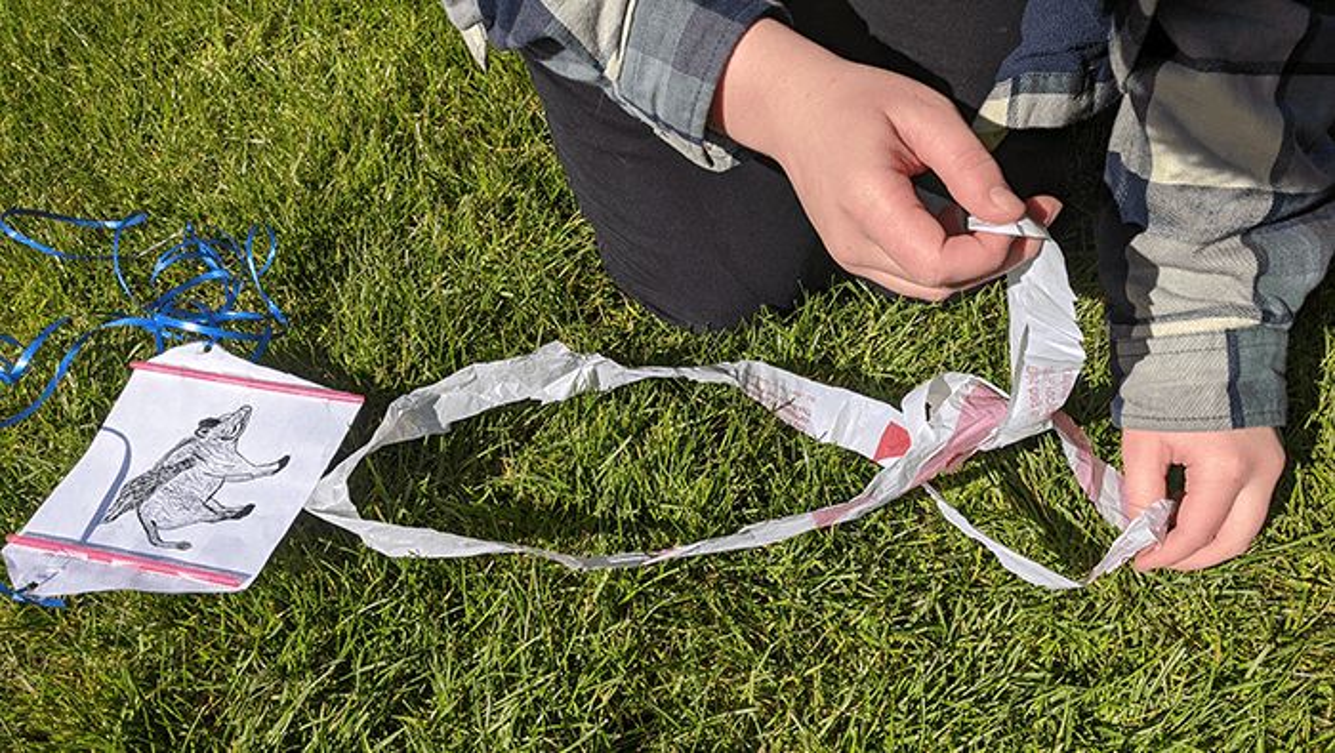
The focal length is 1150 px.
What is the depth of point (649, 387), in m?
0.702
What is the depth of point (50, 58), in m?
0.944
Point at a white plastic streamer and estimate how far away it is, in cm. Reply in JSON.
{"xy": [809, 410], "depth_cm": 68.9}
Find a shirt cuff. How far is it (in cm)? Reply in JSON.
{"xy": [1200, 380], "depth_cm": 61.1}
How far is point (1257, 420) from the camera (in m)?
0.607
